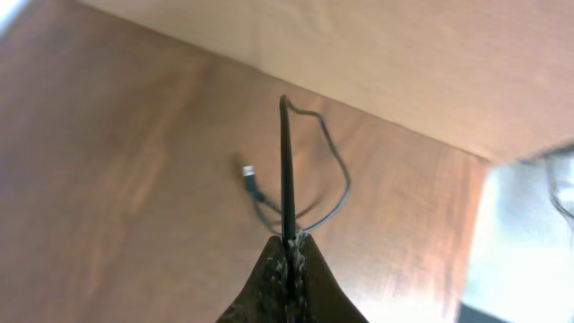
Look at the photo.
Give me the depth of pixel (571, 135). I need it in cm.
32.9 centimeters
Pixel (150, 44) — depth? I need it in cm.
47.0 centimeters
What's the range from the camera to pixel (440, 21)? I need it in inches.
10.2 inches
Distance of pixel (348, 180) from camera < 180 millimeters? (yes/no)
No
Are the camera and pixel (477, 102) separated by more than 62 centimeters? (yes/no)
No
